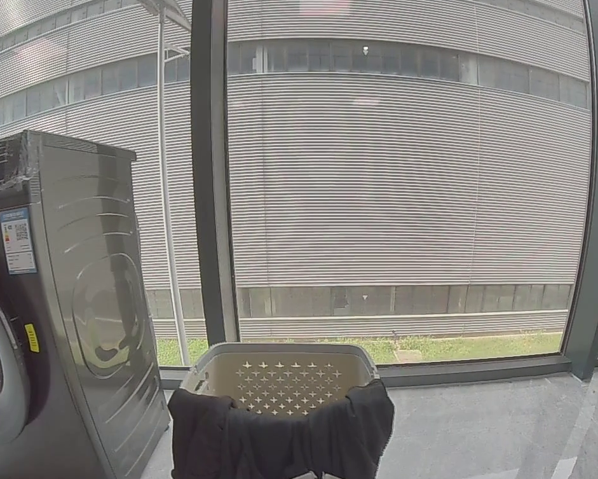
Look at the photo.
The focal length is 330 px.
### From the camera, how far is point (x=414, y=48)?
I'd estimate 1026 millimeters.

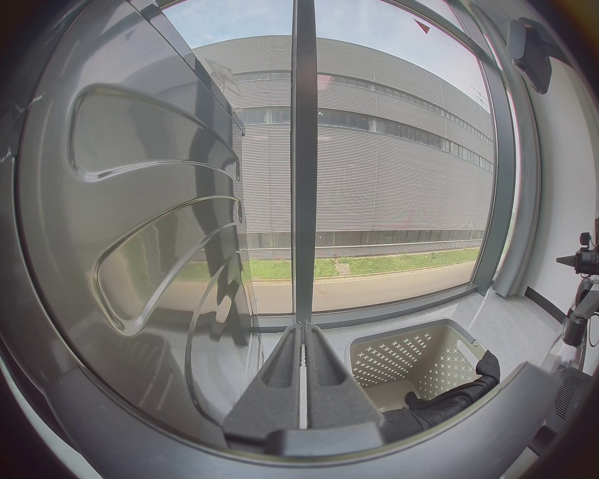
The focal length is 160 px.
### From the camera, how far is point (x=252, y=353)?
I'd estimate 330 millimeters.

